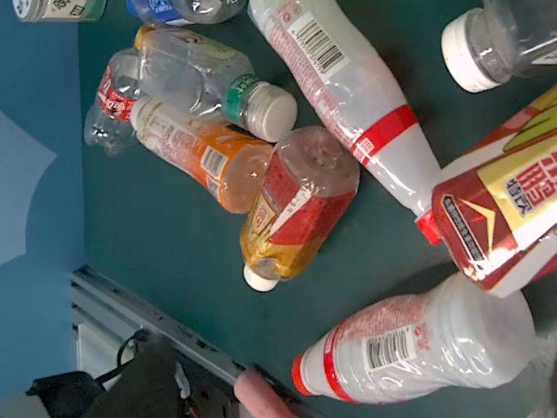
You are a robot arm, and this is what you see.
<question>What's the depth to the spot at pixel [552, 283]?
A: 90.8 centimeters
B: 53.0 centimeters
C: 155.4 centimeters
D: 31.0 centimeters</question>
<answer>D</answer>
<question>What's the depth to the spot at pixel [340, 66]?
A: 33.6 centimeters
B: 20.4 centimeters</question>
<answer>A</answer>
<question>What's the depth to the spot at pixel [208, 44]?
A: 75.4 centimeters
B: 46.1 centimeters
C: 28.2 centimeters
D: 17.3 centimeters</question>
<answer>B</answer>
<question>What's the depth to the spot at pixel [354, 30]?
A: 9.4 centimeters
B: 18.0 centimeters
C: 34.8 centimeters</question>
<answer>C</answer>
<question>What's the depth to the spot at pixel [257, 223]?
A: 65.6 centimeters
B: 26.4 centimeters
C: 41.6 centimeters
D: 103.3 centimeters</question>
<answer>C</answer>
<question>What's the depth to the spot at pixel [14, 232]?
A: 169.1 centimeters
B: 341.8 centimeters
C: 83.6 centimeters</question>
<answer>C</answer>
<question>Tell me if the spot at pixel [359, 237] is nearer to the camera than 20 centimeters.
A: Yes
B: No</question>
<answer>B</answer>
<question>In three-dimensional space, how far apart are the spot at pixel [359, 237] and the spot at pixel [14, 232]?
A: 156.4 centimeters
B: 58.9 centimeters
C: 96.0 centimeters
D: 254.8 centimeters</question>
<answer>B</answer>
